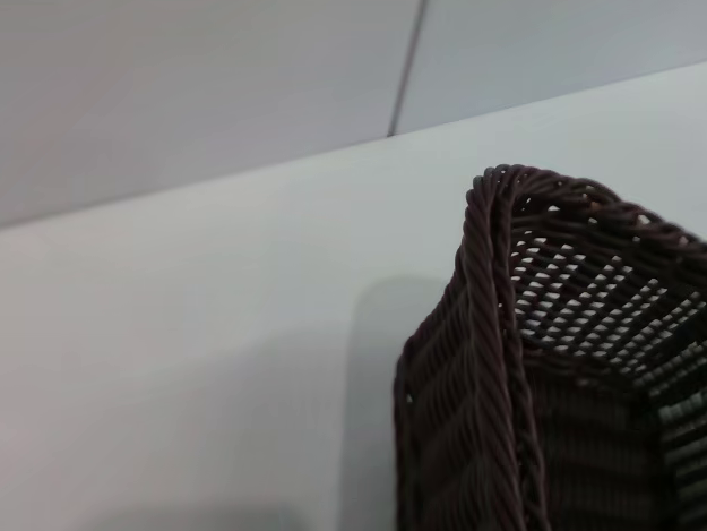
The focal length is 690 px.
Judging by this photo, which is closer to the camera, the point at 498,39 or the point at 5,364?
the point at 5,364

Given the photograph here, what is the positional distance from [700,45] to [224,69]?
47.8cm

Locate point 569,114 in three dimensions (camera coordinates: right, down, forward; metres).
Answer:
(0.193, -0.135, 0.625)

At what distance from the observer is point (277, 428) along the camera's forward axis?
41.9 cm

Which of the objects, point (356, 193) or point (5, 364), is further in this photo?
point (356, 193)

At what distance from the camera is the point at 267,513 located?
388 mm

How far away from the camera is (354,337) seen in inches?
18.31

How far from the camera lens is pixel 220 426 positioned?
16.33 inches

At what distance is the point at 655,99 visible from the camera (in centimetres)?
66.0

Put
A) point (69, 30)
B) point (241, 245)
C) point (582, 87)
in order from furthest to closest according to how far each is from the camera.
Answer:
point (582, 87), point (241, 245), point (69, 30)

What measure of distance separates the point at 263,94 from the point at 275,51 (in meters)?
0.035

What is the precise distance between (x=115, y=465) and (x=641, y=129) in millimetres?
519

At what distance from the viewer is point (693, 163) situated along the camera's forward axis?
2.078 ft

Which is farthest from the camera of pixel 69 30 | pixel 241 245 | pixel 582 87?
pixel 582 87

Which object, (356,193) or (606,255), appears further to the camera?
(356,193)

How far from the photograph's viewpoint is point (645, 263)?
41.6 cm

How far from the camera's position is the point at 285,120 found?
50.8 centimetres

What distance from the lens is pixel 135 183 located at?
0.493 m

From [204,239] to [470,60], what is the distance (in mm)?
248

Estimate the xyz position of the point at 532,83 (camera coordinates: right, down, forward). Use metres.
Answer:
(0.154, -0.157, 0.600)

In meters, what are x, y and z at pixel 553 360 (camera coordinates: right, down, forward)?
(0.134, 0.064, 0.466)

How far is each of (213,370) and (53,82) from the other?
0.194m

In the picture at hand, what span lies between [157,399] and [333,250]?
16.4 cm
